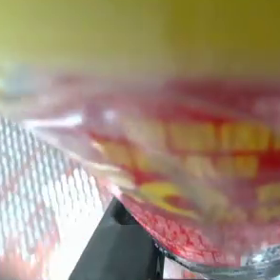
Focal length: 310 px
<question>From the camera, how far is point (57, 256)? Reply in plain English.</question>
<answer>Roughly 37.4 centimeters.</answer>
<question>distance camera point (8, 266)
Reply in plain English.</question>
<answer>About 37.7 centimeters from the camera.</answer>
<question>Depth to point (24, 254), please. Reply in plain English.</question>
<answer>Maybe 37.9 centimeters.</answer>
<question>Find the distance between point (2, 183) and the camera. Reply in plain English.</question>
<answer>That's 41.0 centimeters.</answer>
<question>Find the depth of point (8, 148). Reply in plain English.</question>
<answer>Point (8, 148) sits about 42.3 centimeters away.</answer>
